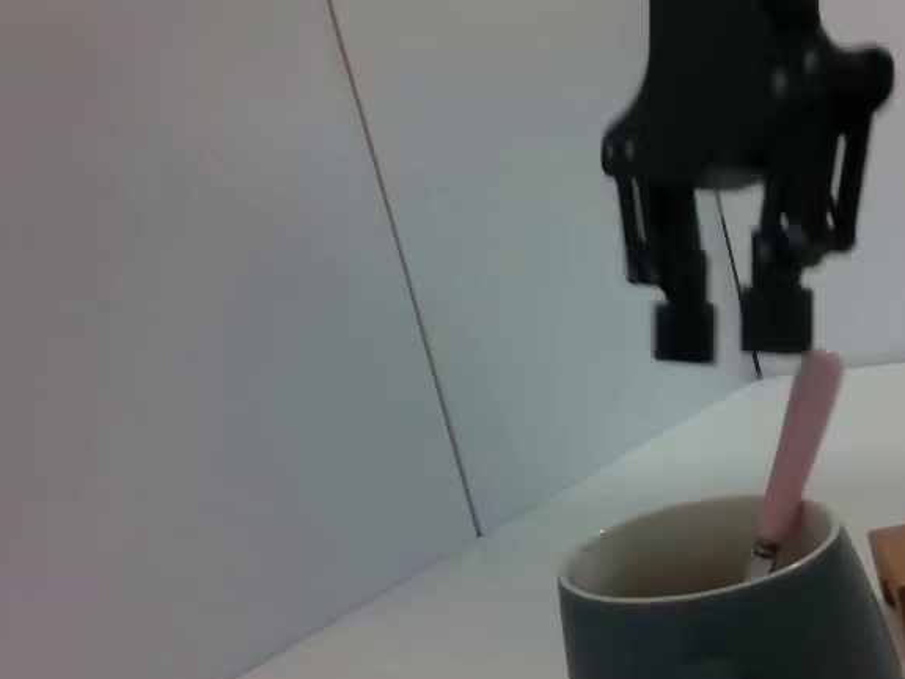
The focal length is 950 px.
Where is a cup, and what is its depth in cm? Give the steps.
Pixel: (736, 660)
Endpoints: (563, 624), (883, 624)
Span in pixels = 883 - 563 = 320 px
Physical span: about 8.2 cm
Distance = focal length * physical span / span in pixels = 950 * 8.2 / 320 = 24.3 cm
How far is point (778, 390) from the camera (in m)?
0.876
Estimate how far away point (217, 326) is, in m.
0.529
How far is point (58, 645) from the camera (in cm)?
46.3
